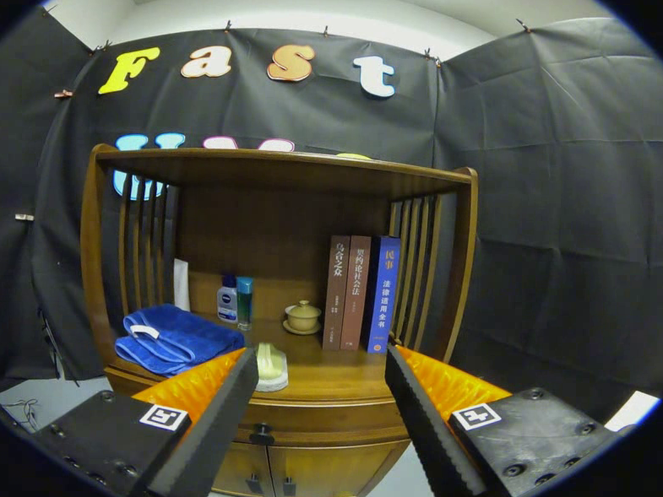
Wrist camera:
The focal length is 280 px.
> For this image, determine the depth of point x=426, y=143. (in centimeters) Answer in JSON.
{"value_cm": 108.0}
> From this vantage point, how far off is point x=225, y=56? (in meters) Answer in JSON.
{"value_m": 0.914}
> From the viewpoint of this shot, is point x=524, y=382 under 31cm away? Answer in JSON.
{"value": false}
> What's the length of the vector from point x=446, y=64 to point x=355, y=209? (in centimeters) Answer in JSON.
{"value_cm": 125.0}
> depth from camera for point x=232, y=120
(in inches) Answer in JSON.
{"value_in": 36.8}
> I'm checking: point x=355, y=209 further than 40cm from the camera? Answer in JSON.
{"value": true}
